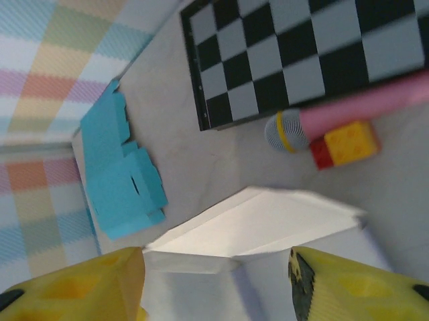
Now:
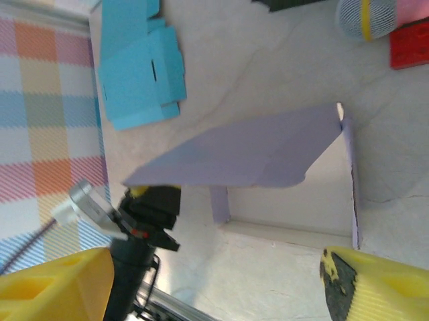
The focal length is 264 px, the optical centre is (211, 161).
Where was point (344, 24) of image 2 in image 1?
[272, 145]
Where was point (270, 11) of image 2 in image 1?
[218, 130]
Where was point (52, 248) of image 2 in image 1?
out of view
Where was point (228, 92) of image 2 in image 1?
[202, 196]
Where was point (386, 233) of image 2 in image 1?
hidden
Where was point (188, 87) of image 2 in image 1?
[168, 194]
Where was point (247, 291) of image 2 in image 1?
out of view
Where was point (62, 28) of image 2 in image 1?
[49, 156]
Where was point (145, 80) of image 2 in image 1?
[129, 194]
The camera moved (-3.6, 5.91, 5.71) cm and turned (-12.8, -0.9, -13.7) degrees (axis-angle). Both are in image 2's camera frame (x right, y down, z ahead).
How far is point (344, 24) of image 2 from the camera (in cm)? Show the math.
In image 1: (272, 145)
Lens distortion: small
With the camera's turn undone = (272, 145) rotated by (12.8, 0.9, 13.7) degrees = (288, 101)
Shift in y = 101 - 24 = 77 px
Pixels from centre = 101 - 161 = -60 px
Depth = (focal length · move down - pixels from centre · move ahead) / shift = (264 · 5.91 - (-60) · 5.71) / 77 = (1560.24 - (-342.6)) / 77 = 1902.84 / 77 = 24.7 cm
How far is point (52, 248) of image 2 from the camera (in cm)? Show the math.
In image 1: out of view, so can't triangulate
Depth ≈ 68.1 cm
